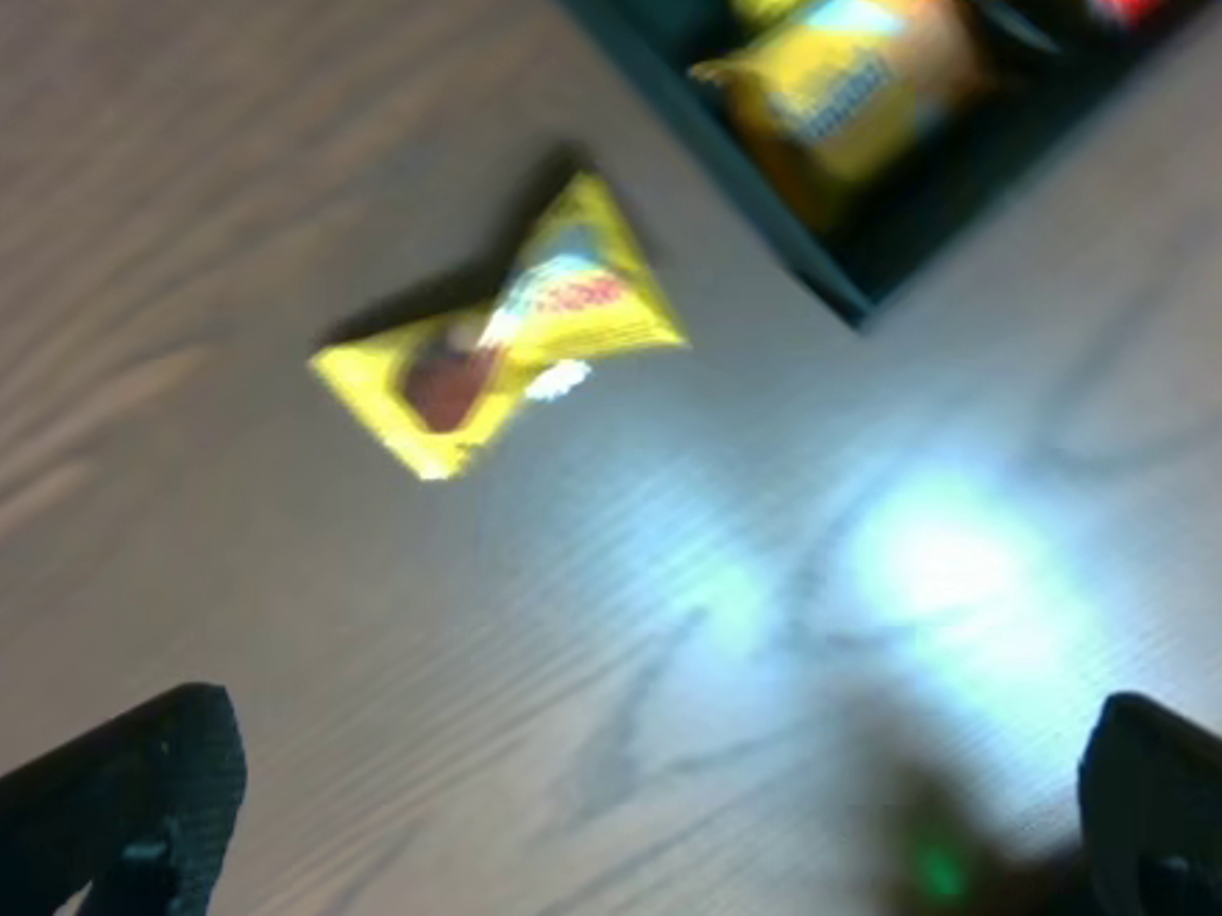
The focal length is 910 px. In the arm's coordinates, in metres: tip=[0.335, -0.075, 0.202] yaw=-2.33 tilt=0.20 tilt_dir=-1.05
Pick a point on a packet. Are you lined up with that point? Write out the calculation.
Packet: pixel (435, 382)
Going straight down, the gripper lands at: (615, 346)
Offset right in the picture ≈ -0.054 m
Offset up in the picture ≈ -0.006 m
Picture right, in the arm's axes = (cos(yaw), sin(yaw)) = (cos(-2.33), sin(-2.33)) = (-0.688, -0.725)
Picture up, in the arm's axes = (-sin(yaw), cos(yaw)) = (0.725, -0.688)
Move = offset right × picture right + offset up × picture up = -0.054 × (-0.688, -0.725) + (-0.006) × (0.725, -0.688) = (0.033, 0.043) m
Goal = tip + move = (0.335, -0.075) + (0.033, 0.043) = (0.368, -0.032) m
Distance to move = √(0.033² + 0.043²) = 0.054 m
Lined up (within 0.02 m)? 0.054 ≥ 0.02, so no
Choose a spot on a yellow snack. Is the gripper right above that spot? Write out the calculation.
Yellow snack: pixel (850, 82)
Going straight down, the gripper lands at: (615, 346)
Offset right in the picture ≈ 0.065 m
Offset up in the picture ≈ 0.081 m
Picture right, in the arm's axes = (cos(yaw), sin(yaw)) = (cos(-2.33), sin(-2.33)) = (-0.688, -0.725)
Picture up, in the arm's axes = (-sin(yaw), cos(yaw)) = (0.725, -0.688)
Move = offset right × picture right + offset up × picture up = 0.065 × (-0.688, -0.725) + 0.081 × (0.725, -0.688) = (0.014, -0.103) m
Goal = tip + move = (0.335, -0.075) + (0.014, -0.103) = (0.349, -0.178) m
Distance to move = √(0.014² + (-0.103)²) = 0.104 m
Lined up (within 0.02 m)? 0.104 ≥ 0.02, so no
